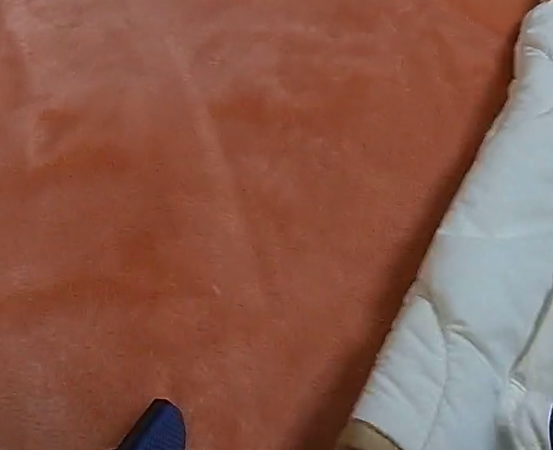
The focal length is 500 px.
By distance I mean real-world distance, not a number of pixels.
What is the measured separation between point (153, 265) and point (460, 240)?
8.7 cm

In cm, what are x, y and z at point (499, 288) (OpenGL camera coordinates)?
(6.3, -1.8, -13.2)

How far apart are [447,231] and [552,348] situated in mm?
48

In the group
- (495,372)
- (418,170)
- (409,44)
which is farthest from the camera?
(409,44)

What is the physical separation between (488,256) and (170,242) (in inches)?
3.59

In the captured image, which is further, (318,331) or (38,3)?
(38,3)

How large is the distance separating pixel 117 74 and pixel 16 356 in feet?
0.311

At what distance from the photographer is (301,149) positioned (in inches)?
6.42

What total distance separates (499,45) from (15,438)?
255 mm

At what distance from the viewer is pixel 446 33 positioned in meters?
0.213

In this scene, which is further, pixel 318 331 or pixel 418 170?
pixel 418 170

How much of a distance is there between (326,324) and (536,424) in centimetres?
6.6

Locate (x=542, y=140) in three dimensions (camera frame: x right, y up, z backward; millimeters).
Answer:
(96, 32, -164)

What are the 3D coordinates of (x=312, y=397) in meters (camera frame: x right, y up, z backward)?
(0.009, -0.046, -0.128)

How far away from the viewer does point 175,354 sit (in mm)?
125

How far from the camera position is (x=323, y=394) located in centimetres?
12.9

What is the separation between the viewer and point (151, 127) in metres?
0.153

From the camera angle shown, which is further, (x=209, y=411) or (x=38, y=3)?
(x=38, y=3)

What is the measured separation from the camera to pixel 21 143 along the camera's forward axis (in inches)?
5.50

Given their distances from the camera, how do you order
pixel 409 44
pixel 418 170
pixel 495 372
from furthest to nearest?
pixel 409 44 > pixel 418 170 > pixel 495 372

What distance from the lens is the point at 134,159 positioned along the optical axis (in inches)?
5.78

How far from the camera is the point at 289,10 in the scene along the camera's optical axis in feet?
0.633

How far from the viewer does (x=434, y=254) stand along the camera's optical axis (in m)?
0.138
